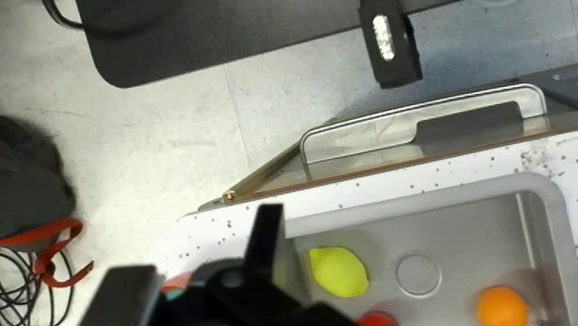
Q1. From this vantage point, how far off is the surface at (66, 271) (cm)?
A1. 117.8 cm

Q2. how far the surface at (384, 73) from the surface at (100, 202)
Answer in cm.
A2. 99.8 cm

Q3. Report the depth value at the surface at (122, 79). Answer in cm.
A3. 32.1 cm

